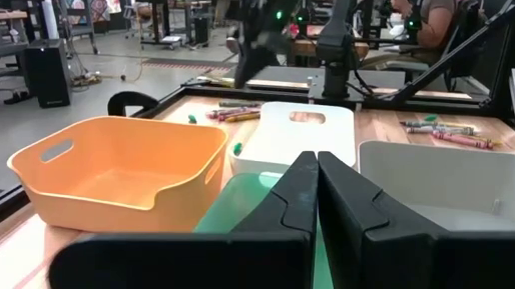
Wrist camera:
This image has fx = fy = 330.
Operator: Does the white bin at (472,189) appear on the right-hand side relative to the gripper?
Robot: yes
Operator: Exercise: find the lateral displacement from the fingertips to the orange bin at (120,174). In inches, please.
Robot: I'd say 9.6in to the left.
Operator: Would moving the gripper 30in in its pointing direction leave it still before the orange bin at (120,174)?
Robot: no
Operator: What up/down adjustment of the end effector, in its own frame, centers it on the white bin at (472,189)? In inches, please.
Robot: Shift 6.6in down.
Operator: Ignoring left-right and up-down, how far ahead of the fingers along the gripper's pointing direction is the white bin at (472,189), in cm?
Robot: Approximately 24.2cm.
